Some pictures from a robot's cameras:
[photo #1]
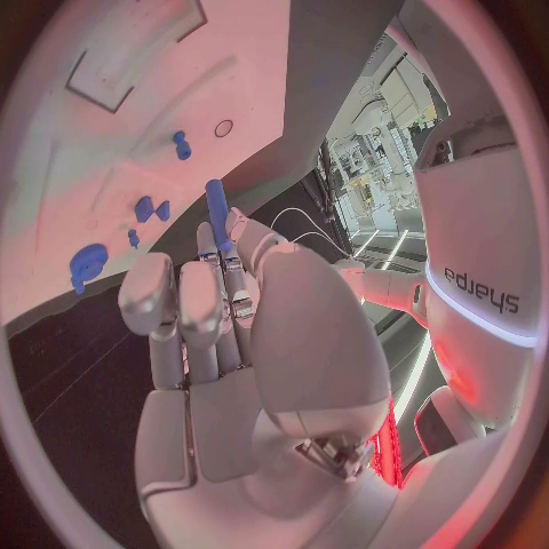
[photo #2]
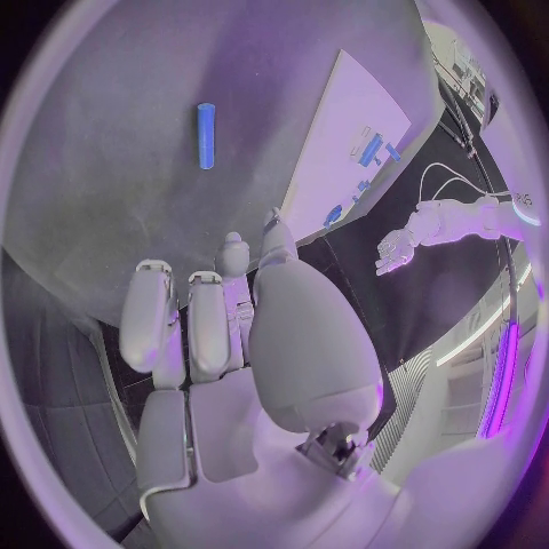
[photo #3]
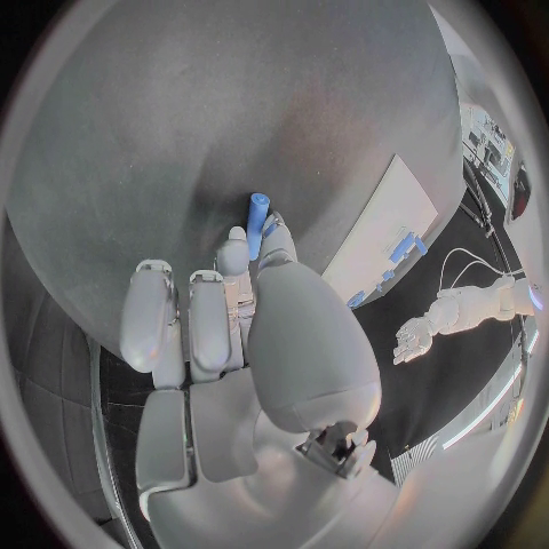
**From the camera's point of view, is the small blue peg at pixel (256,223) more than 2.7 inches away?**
Yes

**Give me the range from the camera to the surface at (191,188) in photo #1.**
Around 8.3 inches

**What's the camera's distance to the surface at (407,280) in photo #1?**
Around 12.8 inches

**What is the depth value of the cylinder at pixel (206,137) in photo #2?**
Around 4.2 inches

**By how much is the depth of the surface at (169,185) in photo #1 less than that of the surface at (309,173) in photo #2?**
3.1 inches

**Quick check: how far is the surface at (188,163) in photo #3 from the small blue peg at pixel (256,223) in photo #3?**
Around 2.5 inches

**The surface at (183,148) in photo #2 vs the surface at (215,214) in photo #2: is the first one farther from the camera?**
No

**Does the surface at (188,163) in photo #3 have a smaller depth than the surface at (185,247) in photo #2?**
Yes

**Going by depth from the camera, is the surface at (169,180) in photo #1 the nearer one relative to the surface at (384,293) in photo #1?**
Yes

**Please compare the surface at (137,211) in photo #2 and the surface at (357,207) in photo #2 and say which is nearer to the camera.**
The surface at (137,211) in photo #2

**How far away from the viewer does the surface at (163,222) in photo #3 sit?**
Around 4.0 inches

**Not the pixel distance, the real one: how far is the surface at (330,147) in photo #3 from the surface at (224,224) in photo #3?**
Around 4.0 inches

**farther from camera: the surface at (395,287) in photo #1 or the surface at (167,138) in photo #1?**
The surface at (395,287) in photo #1

